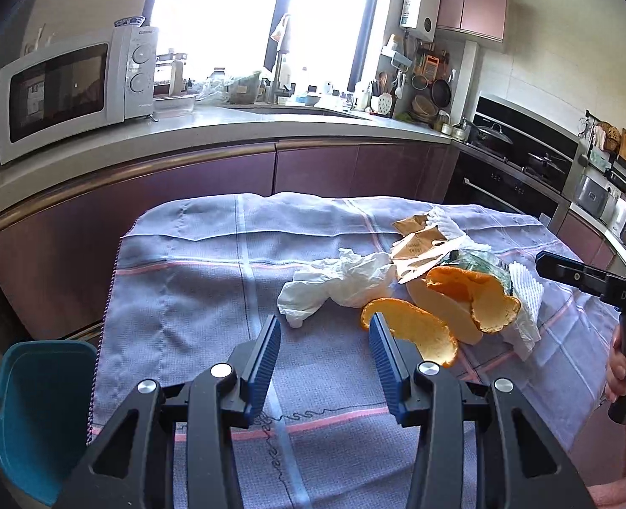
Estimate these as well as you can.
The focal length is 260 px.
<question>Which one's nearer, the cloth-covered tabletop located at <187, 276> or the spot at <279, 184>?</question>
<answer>cloth-covered tabletop located at <187, 276></answer>
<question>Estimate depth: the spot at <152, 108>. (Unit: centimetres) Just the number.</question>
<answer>46.7</answer>
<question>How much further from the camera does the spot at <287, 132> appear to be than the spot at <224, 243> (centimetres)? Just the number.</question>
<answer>31.7</answer>
